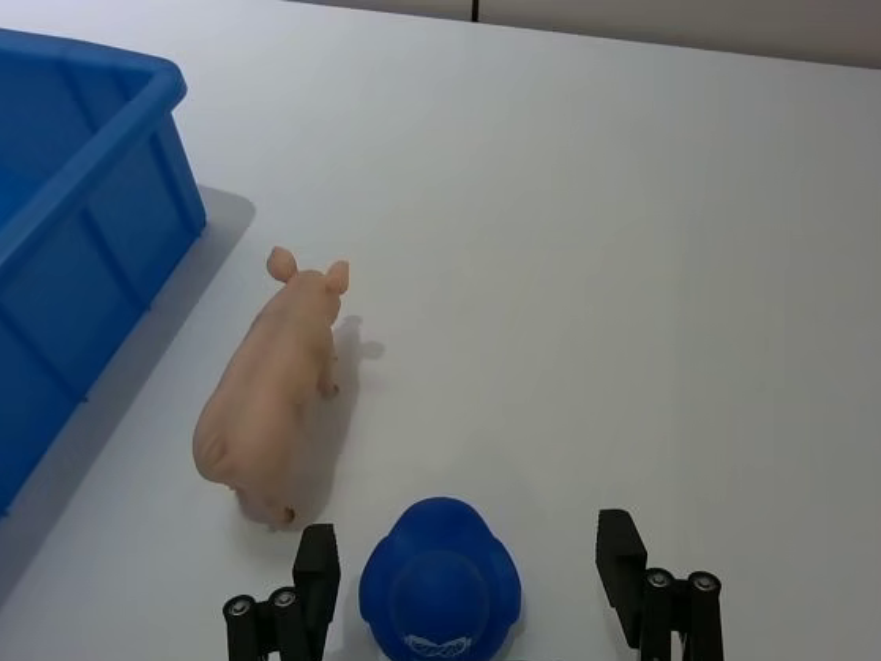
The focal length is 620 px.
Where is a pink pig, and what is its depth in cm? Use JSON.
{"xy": [269, 415], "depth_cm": 18.2}
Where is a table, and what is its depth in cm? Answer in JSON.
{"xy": [703, 284], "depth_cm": 27.9}
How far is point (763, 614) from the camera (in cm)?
19.7
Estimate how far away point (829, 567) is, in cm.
20.7
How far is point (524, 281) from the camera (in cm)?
27.9
